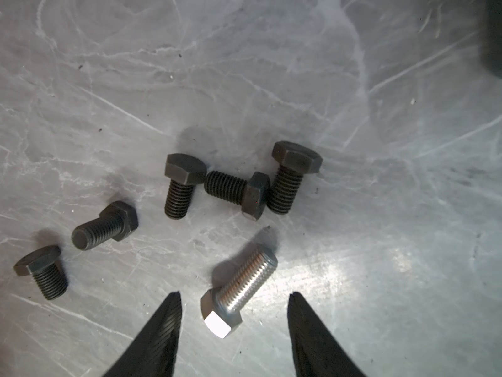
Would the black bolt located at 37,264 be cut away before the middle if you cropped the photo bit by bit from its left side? yes
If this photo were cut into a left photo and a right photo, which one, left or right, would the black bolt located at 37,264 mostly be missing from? right
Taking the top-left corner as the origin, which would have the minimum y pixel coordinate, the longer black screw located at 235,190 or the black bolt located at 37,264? the longer black screw
